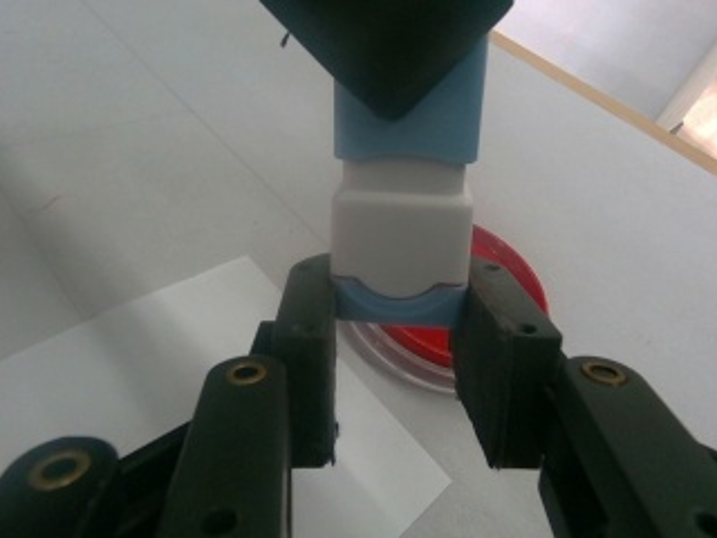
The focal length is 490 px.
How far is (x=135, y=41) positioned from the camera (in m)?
0.269

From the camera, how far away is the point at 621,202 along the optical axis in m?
0.284

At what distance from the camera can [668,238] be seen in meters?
0.270

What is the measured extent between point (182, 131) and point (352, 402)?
0.498 feet

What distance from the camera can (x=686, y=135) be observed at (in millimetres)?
2074

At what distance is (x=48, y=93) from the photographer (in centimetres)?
22.0

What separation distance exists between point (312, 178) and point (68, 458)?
18.4 cm

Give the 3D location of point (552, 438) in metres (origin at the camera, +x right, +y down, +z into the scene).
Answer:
(0.028, 0.025, 0.072)

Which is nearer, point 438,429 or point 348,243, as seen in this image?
point 348,243

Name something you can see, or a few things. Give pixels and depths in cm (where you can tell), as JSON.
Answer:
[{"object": "case", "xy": [404, 232], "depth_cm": 8.2}, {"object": "red dish", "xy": [514, 270]}]

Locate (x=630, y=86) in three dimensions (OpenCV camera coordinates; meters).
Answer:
(0.818, -0.550, 1.468)

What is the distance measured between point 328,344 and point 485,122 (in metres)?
0.275

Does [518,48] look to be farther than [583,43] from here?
No

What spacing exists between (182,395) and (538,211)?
198 mm

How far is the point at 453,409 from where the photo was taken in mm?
162

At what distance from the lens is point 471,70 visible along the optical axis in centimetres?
7.1

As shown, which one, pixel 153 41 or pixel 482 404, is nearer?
pixel 482 404

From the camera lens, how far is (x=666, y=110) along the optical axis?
4.819ft
